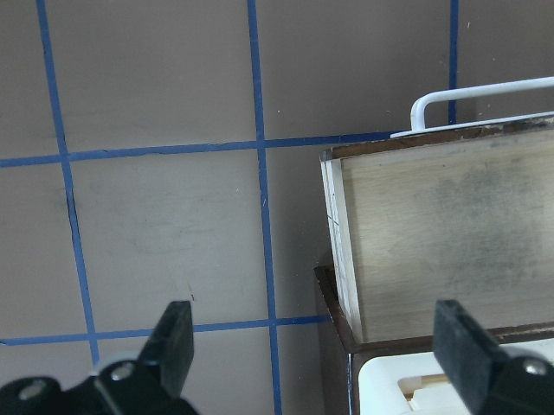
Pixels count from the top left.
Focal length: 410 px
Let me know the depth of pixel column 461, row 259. 403 mm
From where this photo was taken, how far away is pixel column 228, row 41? 474 mm
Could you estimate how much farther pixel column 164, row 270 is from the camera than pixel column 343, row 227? 150 mm
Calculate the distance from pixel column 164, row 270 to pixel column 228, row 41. 294 mm
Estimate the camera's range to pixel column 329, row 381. 472 mm
